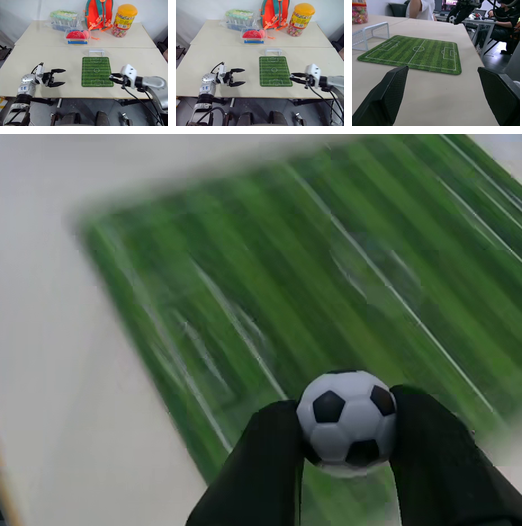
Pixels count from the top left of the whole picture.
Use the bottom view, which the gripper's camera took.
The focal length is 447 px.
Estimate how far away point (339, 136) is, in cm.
27.0
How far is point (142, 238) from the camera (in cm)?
22.0
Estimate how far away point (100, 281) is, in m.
0.206
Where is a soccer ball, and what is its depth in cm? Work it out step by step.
Position in the image: (349, 423)
Edges: (343, 371), (351, 477)
Apparent span = sqrt((351 - 343)**2 + (477 - 371)**2) = 106 px
Actual span ~ 2.2 cm
Distance from the camera = focal length * actual span / apparent span = 447 * 2.2 / 106 = 9.3 cm
